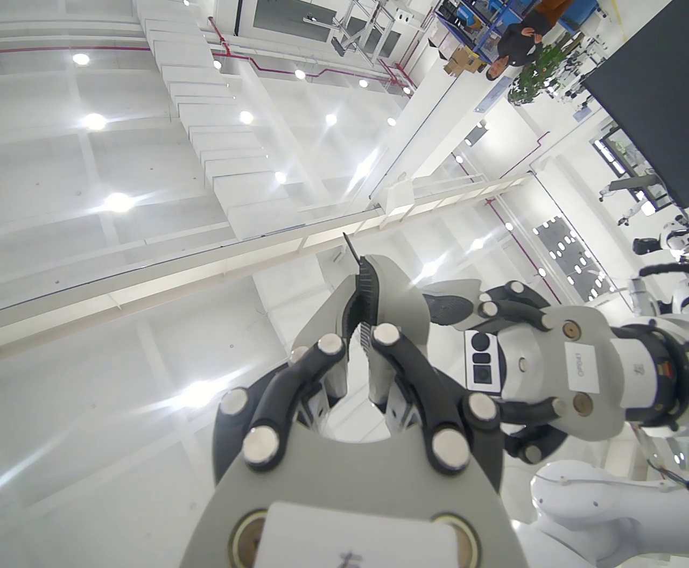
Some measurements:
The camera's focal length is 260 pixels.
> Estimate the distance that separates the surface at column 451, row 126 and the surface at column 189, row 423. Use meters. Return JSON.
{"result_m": 7.661}
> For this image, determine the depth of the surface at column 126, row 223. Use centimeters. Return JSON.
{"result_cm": 451.5}
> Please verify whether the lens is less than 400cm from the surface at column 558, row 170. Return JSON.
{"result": false}
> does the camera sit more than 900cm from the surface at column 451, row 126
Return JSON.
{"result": false}
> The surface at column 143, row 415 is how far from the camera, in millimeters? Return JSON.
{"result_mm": 3641}
